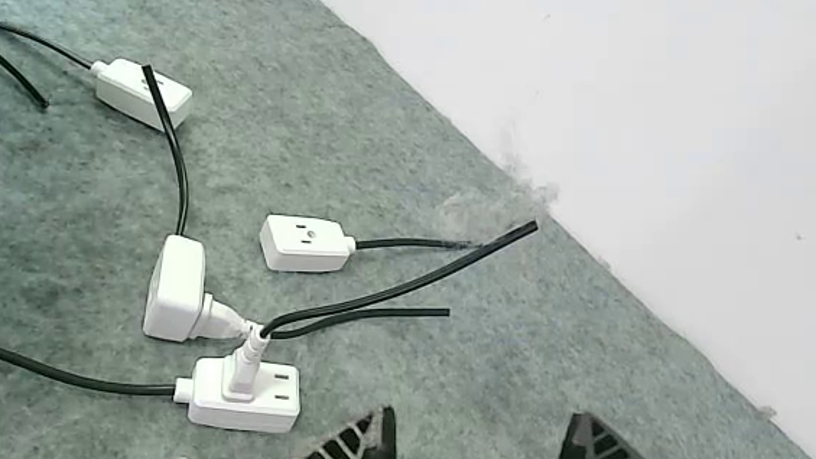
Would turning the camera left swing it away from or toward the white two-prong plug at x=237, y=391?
toward
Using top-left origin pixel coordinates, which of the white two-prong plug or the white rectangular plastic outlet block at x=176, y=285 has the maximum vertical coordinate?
the white two-prong plug
